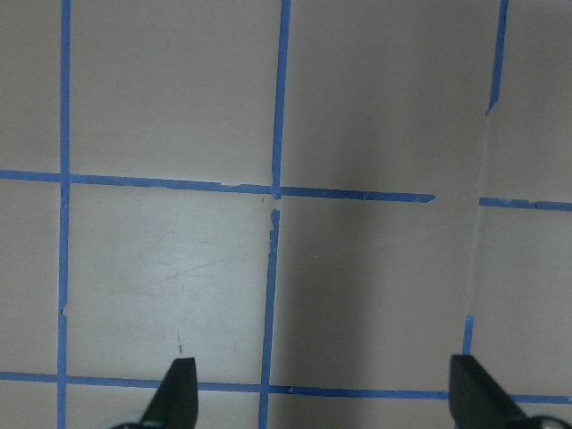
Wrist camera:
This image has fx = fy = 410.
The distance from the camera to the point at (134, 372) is four hundred ninety-two millimetres.
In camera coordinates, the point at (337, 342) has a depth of four hundred ninety-five millimetres.
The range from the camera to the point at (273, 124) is four hundred sixty-nine millimetres.
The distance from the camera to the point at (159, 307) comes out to four hundred eighty-six millimetres.
